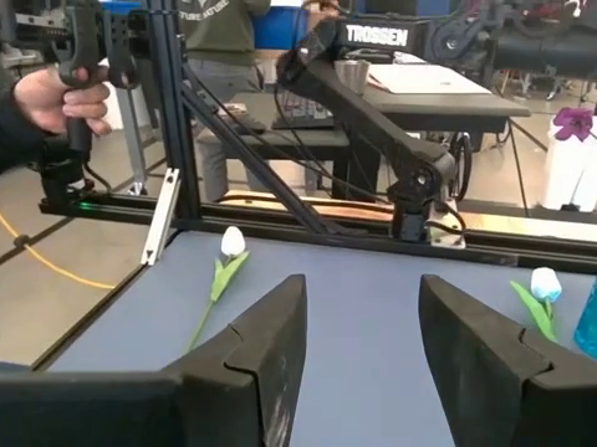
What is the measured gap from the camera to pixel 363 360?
42.1 centimetres

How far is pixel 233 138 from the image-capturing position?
0.593m

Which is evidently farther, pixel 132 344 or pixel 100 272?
pixel 100 272

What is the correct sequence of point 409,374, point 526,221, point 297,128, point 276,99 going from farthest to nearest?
point 276,99, point 297,128, point 526,221, point 409,374

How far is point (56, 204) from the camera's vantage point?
737 millimetres

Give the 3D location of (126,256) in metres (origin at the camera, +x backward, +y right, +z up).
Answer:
(-2.268, -0.940, -0.181)

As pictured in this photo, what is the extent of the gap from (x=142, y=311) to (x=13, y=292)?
75.18 inches

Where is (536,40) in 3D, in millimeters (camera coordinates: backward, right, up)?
(-414, 259, 199)

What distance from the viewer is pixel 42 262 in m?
2.214

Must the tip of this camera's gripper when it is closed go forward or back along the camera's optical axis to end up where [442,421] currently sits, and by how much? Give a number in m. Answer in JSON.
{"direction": "forward", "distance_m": 0.247}

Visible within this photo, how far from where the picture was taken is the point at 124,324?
479 millimetres

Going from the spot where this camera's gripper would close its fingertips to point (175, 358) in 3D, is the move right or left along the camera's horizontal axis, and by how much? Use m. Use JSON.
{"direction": "left", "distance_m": 0.147}

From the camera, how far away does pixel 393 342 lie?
1.455 ft

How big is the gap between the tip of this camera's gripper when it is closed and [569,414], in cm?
6.3

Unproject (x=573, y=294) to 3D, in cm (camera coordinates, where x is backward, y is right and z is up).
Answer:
(-50.7, 36.9, -9.6)

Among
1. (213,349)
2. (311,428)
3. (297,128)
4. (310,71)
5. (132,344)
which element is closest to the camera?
(213,349)

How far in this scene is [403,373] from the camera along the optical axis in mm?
405

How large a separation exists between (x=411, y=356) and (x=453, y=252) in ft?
0.723

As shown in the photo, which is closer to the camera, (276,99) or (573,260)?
(573,260)

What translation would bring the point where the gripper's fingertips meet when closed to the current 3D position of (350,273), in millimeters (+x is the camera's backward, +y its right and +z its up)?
(-453, 55, -52)

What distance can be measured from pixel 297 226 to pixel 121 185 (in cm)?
254.2

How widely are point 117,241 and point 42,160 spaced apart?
1.847 meters

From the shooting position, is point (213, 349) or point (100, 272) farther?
point (100, 272)

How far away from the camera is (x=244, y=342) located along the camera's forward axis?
68 mm

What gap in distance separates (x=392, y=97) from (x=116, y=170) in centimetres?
268.5

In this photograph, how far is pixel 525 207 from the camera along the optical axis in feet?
8.270

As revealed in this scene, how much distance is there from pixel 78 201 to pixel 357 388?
0.608 metres
